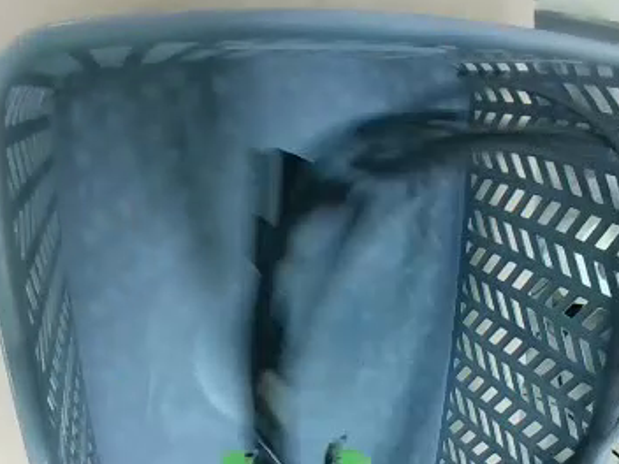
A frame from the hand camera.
- the basket seen at <7, 232> camera depth: 0.14 metres.
- the point at <196, 320> vs the point at <563, 51> farther: The point at <196, 320>.
- the point at <289, 380> z-depth: 0.33 metres.
- the point at <612, 185> distance from lens: 0.23 metres.
- depth to the point at <540, 176>: 0.27 metres.
